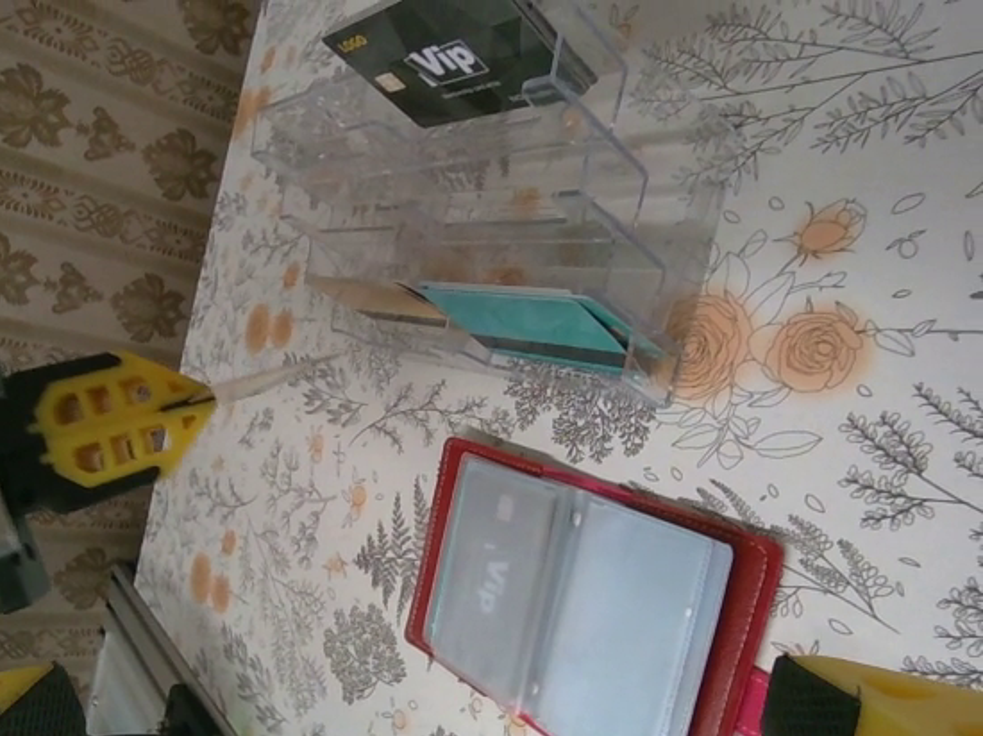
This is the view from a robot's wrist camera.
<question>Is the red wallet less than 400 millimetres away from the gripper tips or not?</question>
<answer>Yes</answer>
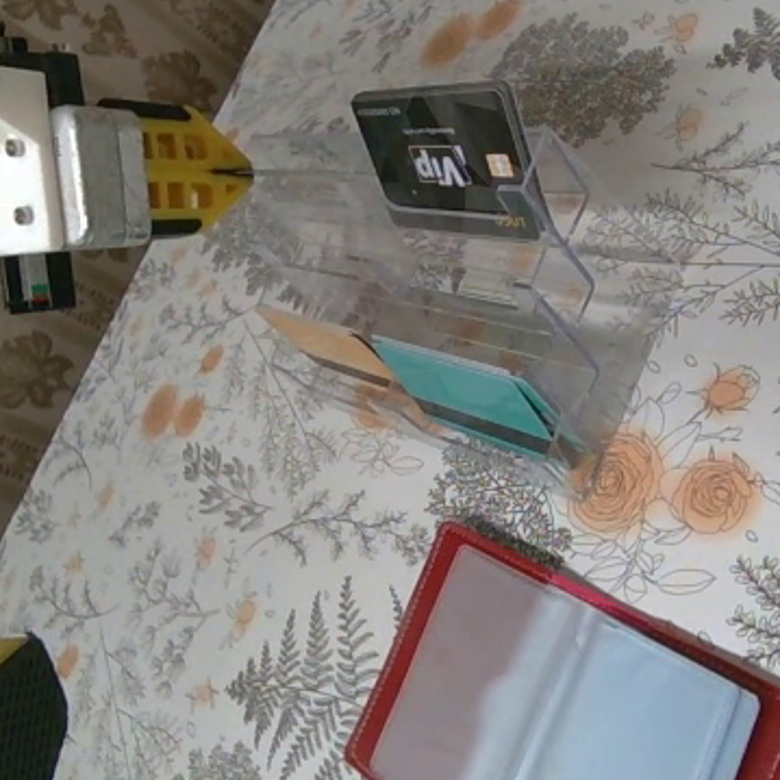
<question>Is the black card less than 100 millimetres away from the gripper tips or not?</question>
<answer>No</answer>
